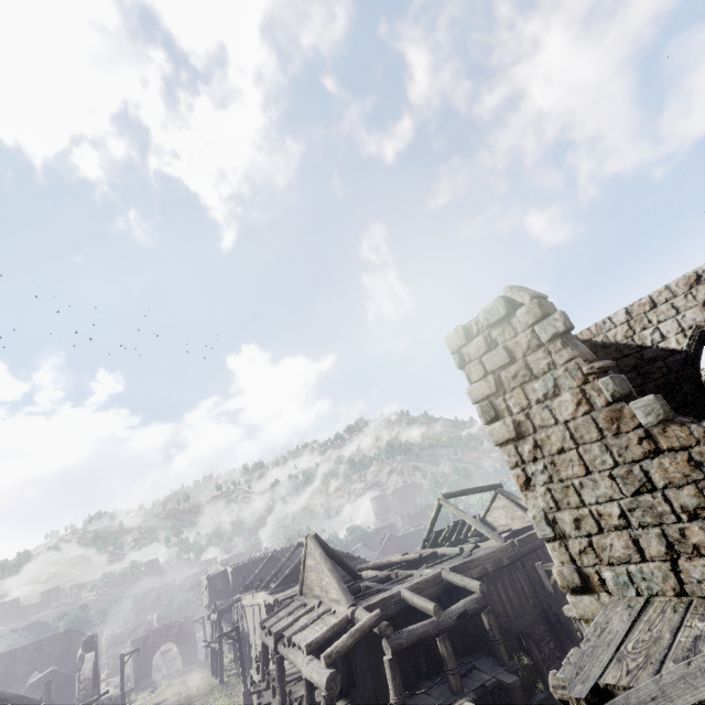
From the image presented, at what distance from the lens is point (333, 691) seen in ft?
36.0

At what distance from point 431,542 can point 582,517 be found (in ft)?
73.1

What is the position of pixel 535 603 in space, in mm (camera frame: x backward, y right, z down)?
(-17203, 8951, 12230)

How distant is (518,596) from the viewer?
17.1 m

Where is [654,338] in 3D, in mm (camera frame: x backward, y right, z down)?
(-9203, 7895, -359)

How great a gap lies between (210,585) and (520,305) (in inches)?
1979

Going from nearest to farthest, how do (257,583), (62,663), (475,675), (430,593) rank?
(475,675)
(430,593)
(257,583)
(62,663)

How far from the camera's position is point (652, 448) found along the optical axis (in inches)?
192

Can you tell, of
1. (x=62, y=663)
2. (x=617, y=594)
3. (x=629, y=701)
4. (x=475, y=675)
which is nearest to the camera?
(x=629, y=701)

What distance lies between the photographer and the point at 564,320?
5.76 m

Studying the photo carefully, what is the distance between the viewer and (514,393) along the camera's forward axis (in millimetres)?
6430

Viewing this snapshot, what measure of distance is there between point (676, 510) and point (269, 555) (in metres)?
44.0

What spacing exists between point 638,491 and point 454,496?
20670 mm

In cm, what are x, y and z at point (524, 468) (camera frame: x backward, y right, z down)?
(-627, 307, 207)

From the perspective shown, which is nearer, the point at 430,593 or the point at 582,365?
the point at 582,365

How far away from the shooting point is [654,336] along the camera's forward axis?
9.20m

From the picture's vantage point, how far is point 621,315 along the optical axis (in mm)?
9773

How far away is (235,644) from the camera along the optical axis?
3403 centimetres

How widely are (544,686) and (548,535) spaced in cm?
1591

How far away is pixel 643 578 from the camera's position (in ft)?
16.2

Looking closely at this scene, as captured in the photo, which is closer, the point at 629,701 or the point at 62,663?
the point at 629,701

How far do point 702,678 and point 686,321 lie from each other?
8492mm

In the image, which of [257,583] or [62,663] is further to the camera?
[62,663]
